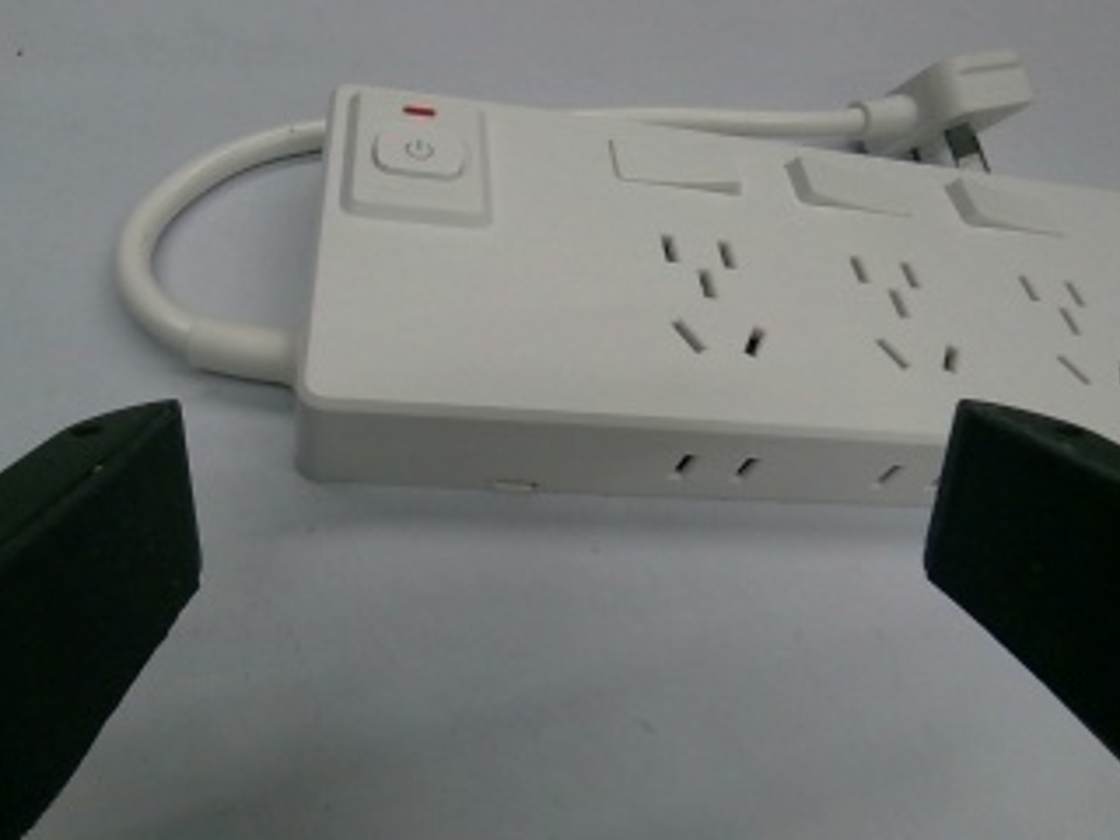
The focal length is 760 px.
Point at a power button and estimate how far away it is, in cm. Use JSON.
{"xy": [414, 148], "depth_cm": 15.5}
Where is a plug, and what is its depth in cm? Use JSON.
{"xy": [971, 89], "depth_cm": 20.5}
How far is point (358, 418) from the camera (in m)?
0.125
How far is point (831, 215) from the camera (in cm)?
17.4
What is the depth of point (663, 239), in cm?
16.0
